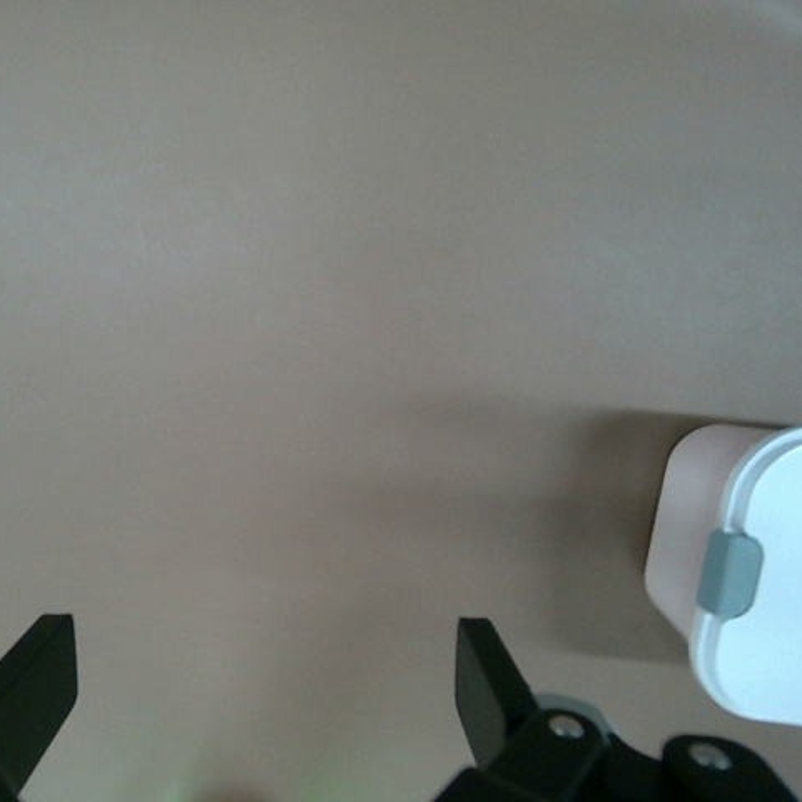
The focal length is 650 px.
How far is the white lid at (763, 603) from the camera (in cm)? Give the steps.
Real size ≈ 22.2 cm
Opposite edges: (763, 441), (763, 719)
Apparent size = 719 - 441 = 278 px
Depth = focal length · real size / apparent size = 650 · 22.2 / 278 = 51.9 cm
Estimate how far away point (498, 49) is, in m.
0.574
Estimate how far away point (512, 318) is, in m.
0.612
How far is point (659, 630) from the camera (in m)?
0.659
